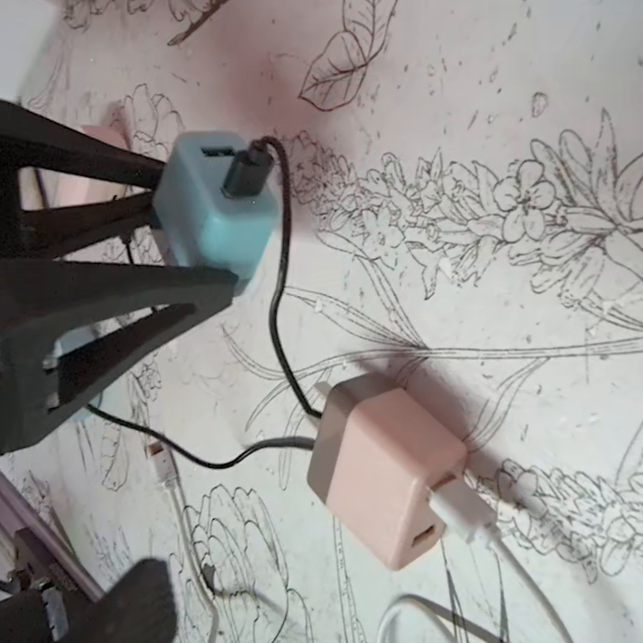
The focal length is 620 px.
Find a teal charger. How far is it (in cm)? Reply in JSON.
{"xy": [217, 226], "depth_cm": 20.1}
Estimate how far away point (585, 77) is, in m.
0.17
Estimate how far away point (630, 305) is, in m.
0.16
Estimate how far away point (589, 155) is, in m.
0.17
